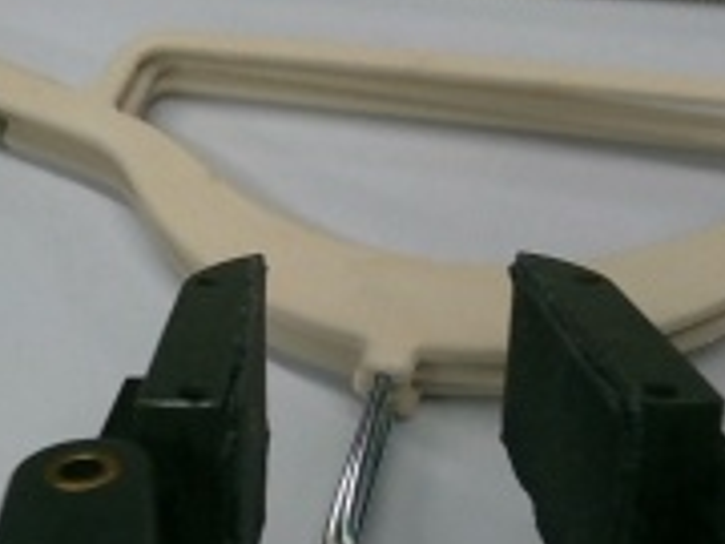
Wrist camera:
Input: Is the surface at 155,247 or the surface at 489,2 the nearer one?
Output: the surface at 155,247
Input: Out of the surface at 151,445 and the surface at 271,267, which is closer in?
Output: the surface at 151,445
Input: Camera distance of the surface at 686,505?
Output: 7.4 cm
Input: the depth at the surface at 658,344?
Output: 8.2 cm
Input: Distance between the surface at 686,505 and the surface at 400,533 please
Output: 7.2 cm
Input: How much distance separates the camera from the surface at 400,533?
Output: 13.9 cm
Input: How far do you reckon the surface at 151,445 is from the surface at 155,247?
Output: 10.9 cm
